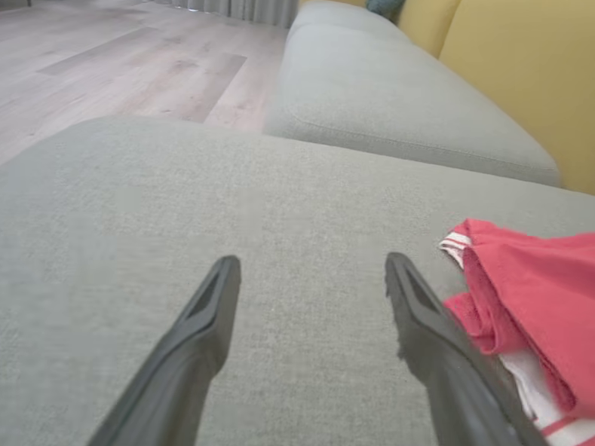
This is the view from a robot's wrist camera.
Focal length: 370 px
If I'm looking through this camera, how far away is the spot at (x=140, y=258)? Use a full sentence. The range from the camera to the spot at (x=140, y=258) is 24.5 centimetres.
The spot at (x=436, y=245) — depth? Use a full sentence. The spot at (x=436, y=245) is at a depth of 29.7 centimetres.
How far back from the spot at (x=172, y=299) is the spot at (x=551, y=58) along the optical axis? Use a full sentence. From the viewpoint, the spot at (x=551, y=58) is farther than the spot at (x=172, y=299) by approximately 60.5 centimetres.
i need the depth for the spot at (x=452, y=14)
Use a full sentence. From where the picture was taken, the spot at (x=452, y=14) is about 151.0 centimetres away.
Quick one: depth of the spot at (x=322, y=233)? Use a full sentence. The spot at (x=322, y=233) lies at roughly 29.0 centimetres from the camera.
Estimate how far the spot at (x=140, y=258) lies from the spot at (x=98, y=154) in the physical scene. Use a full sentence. As the crow flies, the spot at (x=98, y=154) to the spot at (x=140, y=258) is 16.8 centimetres.
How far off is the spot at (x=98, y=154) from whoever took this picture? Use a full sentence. Looking through the camera, the spot at (x=98, y=154) is about 35.8 centimetres away.
